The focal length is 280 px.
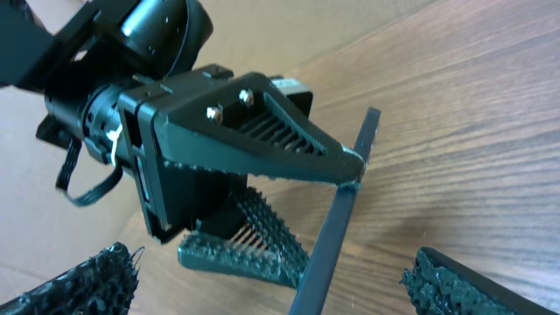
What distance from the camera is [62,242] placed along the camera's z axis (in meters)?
0.718

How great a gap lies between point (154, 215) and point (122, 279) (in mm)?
81

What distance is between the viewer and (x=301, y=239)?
0.319 meters

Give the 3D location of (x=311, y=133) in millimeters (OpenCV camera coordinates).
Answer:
(15, -10, 124)

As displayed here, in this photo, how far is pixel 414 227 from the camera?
0.238 m

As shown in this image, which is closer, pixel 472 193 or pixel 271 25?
pixel 472 193

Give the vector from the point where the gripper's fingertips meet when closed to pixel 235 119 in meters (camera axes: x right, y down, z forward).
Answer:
(-0.018, -0.051, 0.032)

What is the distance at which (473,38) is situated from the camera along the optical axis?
0.315 m

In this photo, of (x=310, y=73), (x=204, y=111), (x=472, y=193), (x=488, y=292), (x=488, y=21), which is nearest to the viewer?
(x=488, y=292)

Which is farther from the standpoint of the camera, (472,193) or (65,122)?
(472,193)

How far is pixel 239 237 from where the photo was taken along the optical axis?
17.9 cm

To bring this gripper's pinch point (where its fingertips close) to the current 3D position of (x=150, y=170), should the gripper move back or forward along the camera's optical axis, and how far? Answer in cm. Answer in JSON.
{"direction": "forward", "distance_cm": 3.5}

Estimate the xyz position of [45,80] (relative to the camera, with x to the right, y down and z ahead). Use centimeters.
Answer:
(-13.9, -4.5, 16.9)

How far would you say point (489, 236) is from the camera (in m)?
0.197

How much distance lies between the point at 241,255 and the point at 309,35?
487 millimetres

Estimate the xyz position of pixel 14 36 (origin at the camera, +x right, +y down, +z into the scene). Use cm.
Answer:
(-13.2, -6.0, 14.2)

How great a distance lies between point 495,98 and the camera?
0.836ft

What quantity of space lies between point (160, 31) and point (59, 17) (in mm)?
684

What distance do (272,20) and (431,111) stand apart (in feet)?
1.231

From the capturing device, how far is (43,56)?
149mm

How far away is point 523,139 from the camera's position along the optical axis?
218mm

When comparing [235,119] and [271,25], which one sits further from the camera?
[271,25]

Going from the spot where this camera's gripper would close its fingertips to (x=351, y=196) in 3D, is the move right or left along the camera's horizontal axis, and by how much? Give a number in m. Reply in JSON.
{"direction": "right", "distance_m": 0.028}

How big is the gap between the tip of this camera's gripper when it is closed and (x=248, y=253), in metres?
0.076

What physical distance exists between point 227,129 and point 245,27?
0.544 metres

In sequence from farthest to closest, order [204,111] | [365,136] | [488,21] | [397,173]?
[488,21] → [397,173] → [365,136] → [204,111]

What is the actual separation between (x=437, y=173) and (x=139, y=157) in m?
0.239
